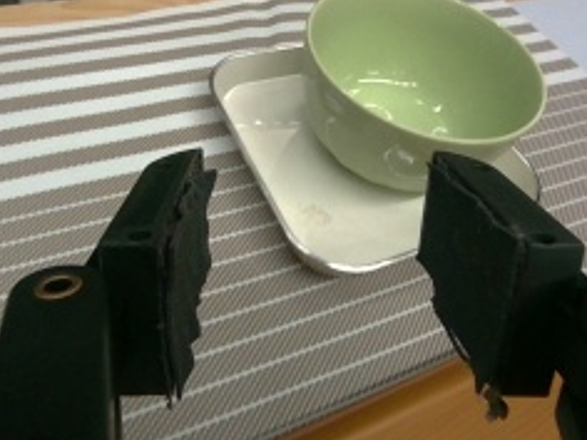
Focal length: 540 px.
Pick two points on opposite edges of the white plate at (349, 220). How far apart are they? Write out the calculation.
Real span ≈ 14.7 cm
Edges: (223, 60), (391, 263)
Span in the image = sqrt((391 - 223)^2 + (263 - 60)^2) = 264 px
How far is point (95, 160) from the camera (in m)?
0.274
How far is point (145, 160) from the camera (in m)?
0.279
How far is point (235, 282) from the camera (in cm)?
24.2
